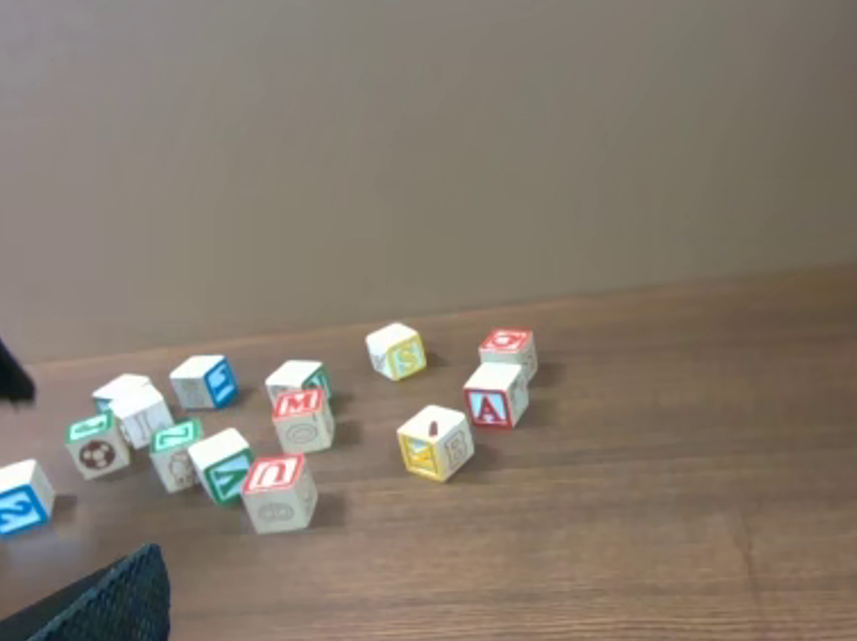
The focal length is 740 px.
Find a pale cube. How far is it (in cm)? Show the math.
Location: (436, 447)
Edges: (408, 469), (463, 414)
Size in pixels = sqrt((463 - 408)**2 + (469 - 414)**2) = 78 px
True size ~ 4.6 cm
Depth = focal length * true size / size in pixels = 740 * 4.6 / 78 = 43.6 cm
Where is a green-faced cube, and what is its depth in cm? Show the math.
Location: (221, 454)
Edges: (202, 479), (252, 454)
Size in pixels = sqrt((252 - 202)**2 + (479 - 454)**2) = 56 px
True size ~ 3.1 cm
Depth = focal length * true size / size in pixels = 740 * 3.1 / 56 = 41.0 cm
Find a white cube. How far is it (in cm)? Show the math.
Location: (14, 499)
Edges: (6, 468), (26, 528)
Size in pixels = sqrt((26 - 6)**2 + (528 - 468)**2) = 63 px
True size ~ 3.9 cm
Depth = focal length * true size / size in pixels = 740 * 3.9 / 63 = 45.8 cm
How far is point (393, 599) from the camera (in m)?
0.35
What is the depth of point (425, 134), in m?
0.58
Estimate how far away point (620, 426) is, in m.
0.45
